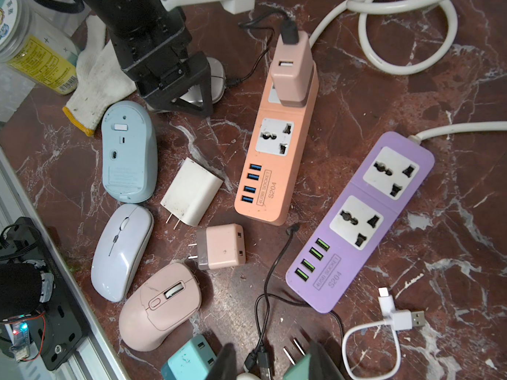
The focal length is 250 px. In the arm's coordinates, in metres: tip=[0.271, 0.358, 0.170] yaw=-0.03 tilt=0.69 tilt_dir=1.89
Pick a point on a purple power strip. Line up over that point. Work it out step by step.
Purple power strip: at (395, 168)
Going straight down, the gripper lands at: (312, 302)
Gap right in the picture ≈ 0.073 m
Gap up in the picture ≈ 0.107 m
Picture right, in the arm's axes = (cos(yaw), sin(yaw)) = (cos(-0.03), sin(-0.03)) = (1.000, -0.030)
Picture up, in the arm's axes = (-sin(yaw), cos(yaw)) = (0.030, 1.000)
Move = gap right · picture right + gap up · picture up = 0.073 · (1.000, -0.030) + 0.107 · (0.030, 1.000) = (0.076, 0.105) m
New position = tip + move = (0.271, 0.358) + (0.076, 0.105) = (0.347, 0.463) m
Distance to move = √(0.076² + 0.105²) = 0.130 m
Lined up before moving (within 0.02 m)? 0.130 ≥ 0.02, so no
